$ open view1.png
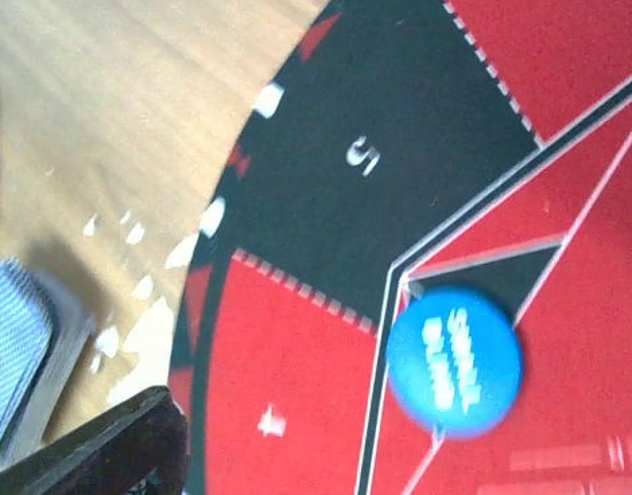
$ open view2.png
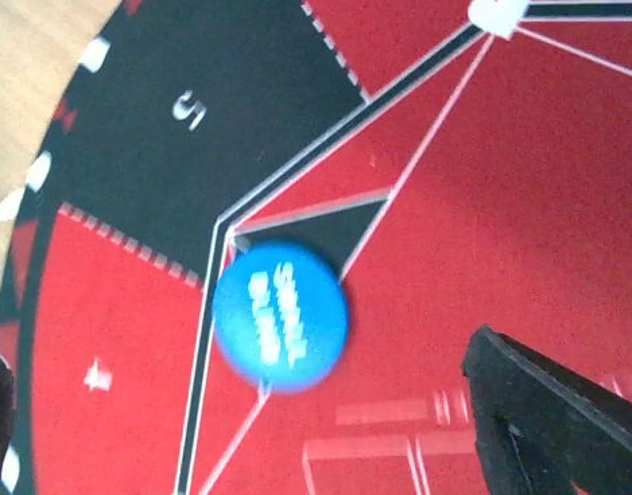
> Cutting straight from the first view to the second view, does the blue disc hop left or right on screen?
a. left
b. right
a
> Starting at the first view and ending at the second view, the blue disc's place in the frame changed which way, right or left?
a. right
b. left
b
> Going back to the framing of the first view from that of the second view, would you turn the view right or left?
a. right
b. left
b
